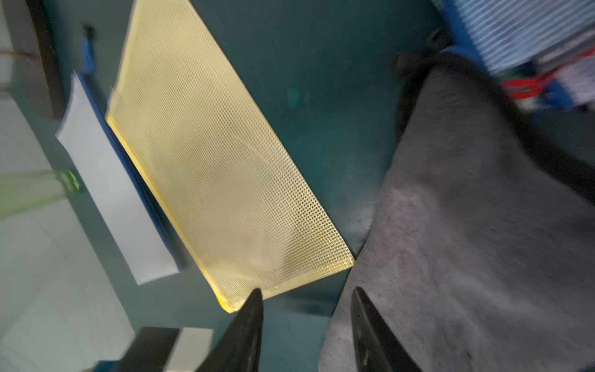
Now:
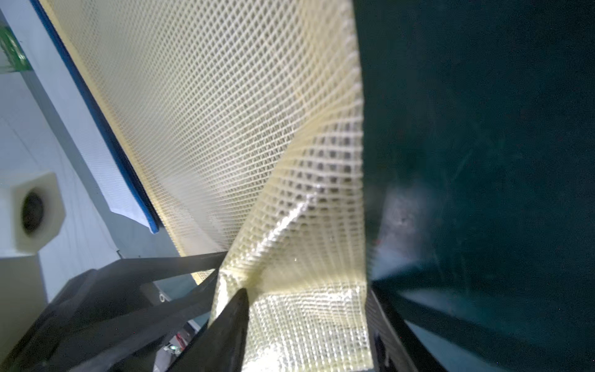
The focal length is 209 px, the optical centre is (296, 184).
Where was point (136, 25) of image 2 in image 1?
[175, 147]
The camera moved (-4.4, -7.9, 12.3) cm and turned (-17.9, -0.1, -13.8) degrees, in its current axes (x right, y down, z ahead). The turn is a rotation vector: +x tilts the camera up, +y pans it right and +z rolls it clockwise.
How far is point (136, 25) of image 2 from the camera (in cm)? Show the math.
Same point in image 1: (175, 147)
Lens distortion: small, but non-square pixels can throw off triangulation
Estimated depth ≈ 10.9 cm
